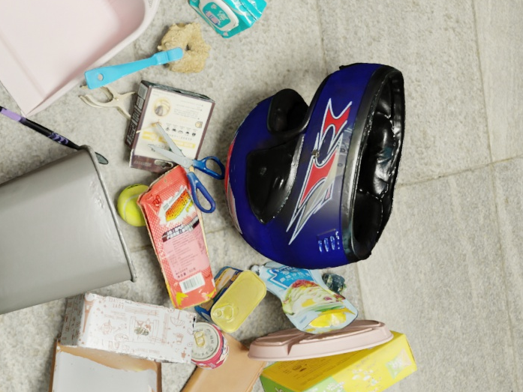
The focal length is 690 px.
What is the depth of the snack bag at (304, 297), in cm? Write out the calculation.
Edges: (269, 261), (337, 330)
Real size ≈ 15.5 cm
Size in the image = √((337 − 269)² + (330 − 261)²) = 97 px
Depth = focal length × real size / size in the image = 690 × 15.5 / 97 = 110.3 cm
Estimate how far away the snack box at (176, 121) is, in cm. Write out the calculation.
Edges: (176, 88), (153, 172)
Real size ≈ 13.5 cm
Size in the image = √((176 − 153)² + (172 − 88)²) = 87 px
Depth = focal length × real size / size in the image = 690 × 13.5 / 87 = 107.1 cm
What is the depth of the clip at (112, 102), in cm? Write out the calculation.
Edges: (78, 96), (125, 105)
Real size ≈ 7.4 cm
Size in the image = √((125 − 78)² + (105 − 96)²) = 48 px
Depth = focal length × real size / size in the image = 690 × 7.4 / 48 = 106.4 cm
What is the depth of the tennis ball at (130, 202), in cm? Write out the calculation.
Edges: (135, 184), (136, 227)
Real size ≈ 6.6 cm
Size in the image = √((136 − 135)² + (227 − 184)²) = 43 px
Depth = focal length × real size / size in the image = 690 × 6.6 / 43 = 105.9 cm
